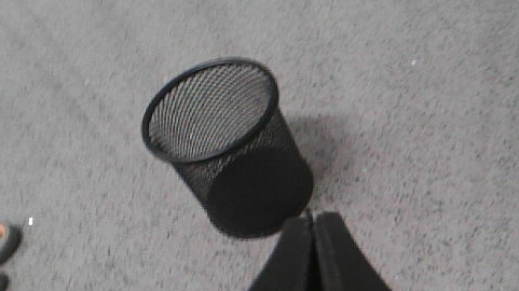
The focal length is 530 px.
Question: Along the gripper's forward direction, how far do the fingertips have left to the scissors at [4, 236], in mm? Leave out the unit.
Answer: 264

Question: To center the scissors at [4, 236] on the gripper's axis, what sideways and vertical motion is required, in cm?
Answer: left by 24.3, then down by 16.8

